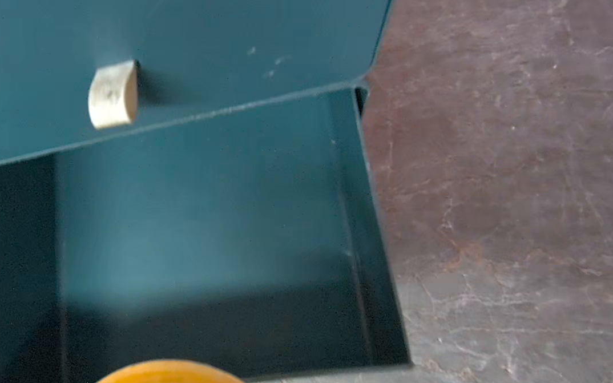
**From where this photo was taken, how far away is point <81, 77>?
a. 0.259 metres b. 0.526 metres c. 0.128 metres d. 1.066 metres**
c

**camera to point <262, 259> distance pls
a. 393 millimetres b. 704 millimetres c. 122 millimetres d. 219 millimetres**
d

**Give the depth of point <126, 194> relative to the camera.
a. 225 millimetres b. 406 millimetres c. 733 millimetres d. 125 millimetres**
a

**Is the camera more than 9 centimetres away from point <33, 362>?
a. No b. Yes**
b

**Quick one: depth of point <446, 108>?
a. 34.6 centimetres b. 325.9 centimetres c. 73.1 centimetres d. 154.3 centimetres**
a

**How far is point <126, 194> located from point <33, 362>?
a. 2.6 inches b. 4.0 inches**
b

